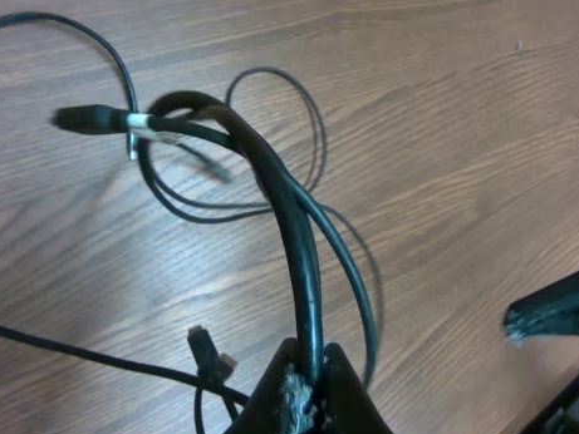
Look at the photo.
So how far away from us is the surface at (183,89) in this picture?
0.389m
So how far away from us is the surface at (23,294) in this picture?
0.332m
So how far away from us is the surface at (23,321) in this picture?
0.331m
